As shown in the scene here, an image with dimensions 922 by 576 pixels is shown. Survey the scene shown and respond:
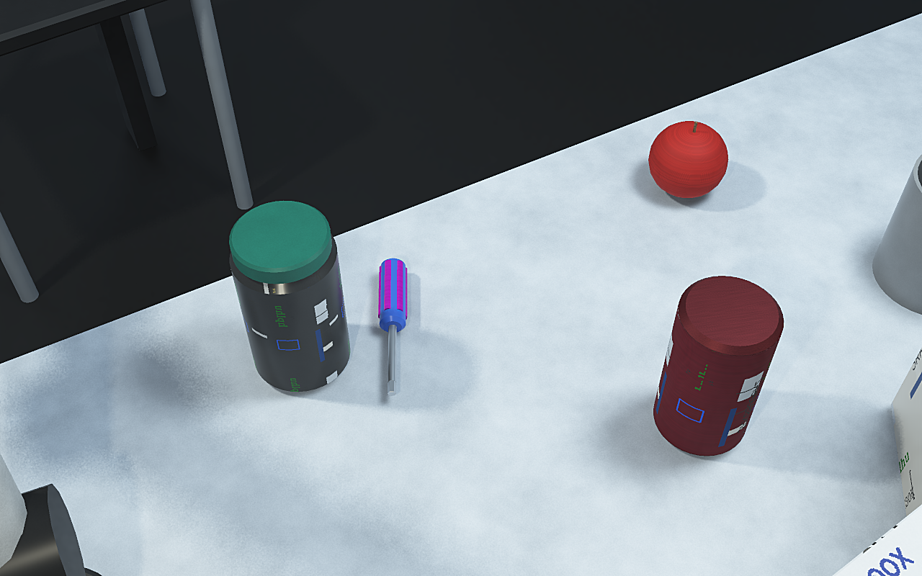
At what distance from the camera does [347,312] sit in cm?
80.1

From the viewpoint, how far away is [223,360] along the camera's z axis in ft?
2.524

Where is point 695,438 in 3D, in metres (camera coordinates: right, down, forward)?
(0.160, 0.102, 0.694)

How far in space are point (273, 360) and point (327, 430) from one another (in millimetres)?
63

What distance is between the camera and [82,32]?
6.931 feet

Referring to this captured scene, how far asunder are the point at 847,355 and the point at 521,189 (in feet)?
0.995

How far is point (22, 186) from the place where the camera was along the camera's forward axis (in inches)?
70.93

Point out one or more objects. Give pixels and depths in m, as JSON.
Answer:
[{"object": "can", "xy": [716, 363], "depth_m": 0.633}]

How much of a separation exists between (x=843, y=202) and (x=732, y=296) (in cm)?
29.3

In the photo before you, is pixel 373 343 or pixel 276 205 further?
pixel 373 343

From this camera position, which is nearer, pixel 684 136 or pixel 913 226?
pixel 913 226

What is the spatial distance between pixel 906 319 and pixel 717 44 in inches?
55.12

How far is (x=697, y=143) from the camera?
2.767ft

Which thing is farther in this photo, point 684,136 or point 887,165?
point 887,165

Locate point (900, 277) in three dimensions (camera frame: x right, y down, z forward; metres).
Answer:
(0.342, -0.008, 0.792)

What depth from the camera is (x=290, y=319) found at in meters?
0.681

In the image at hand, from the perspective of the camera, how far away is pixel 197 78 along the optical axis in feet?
6.592

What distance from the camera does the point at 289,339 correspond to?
697 millimetres
